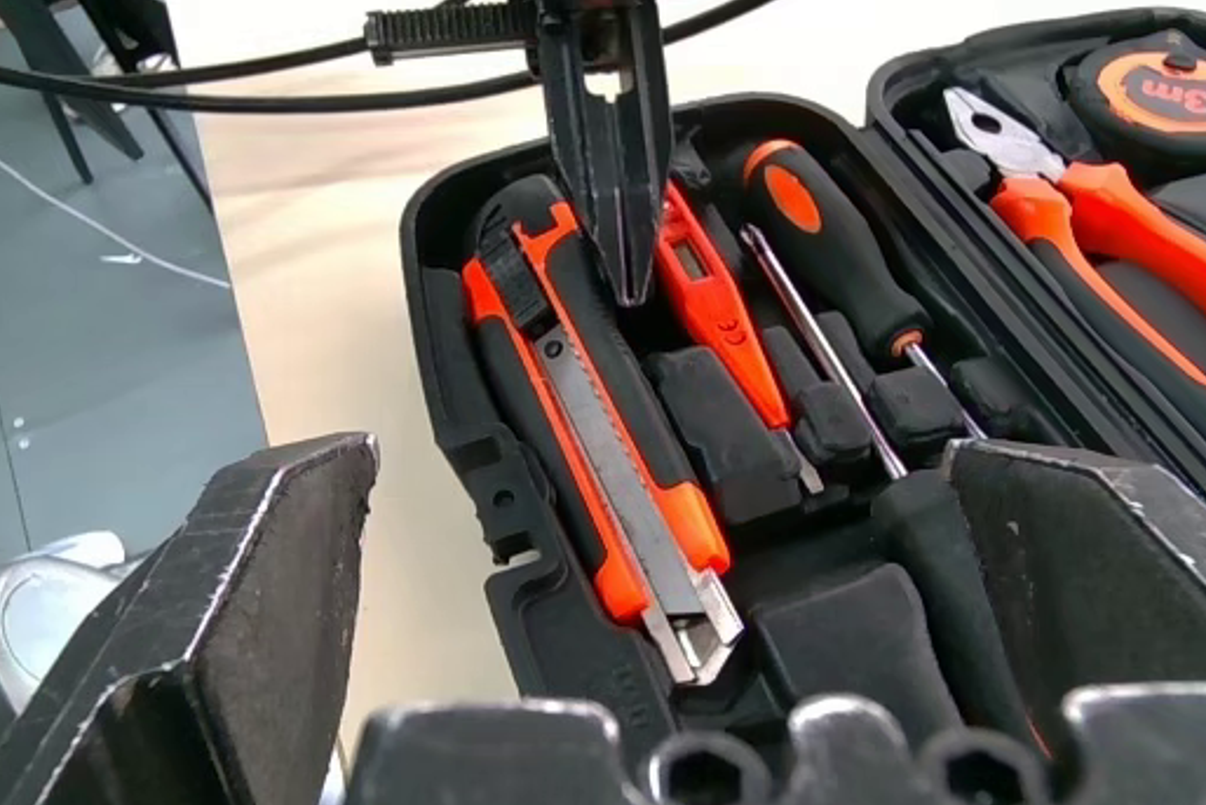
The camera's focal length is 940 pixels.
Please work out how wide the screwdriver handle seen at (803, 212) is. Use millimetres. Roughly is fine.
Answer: 24
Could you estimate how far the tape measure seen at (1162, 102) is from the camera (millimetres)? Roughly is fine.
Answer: 281
